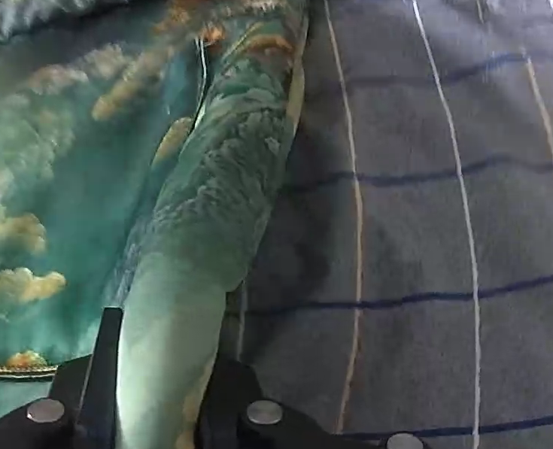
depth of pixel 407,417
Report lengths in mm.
143 mm

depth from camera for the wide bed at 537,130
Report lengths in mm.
176 mm

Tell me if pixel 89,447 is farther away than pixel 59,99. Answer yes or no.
no

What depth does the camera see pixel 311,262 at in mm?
175 mm

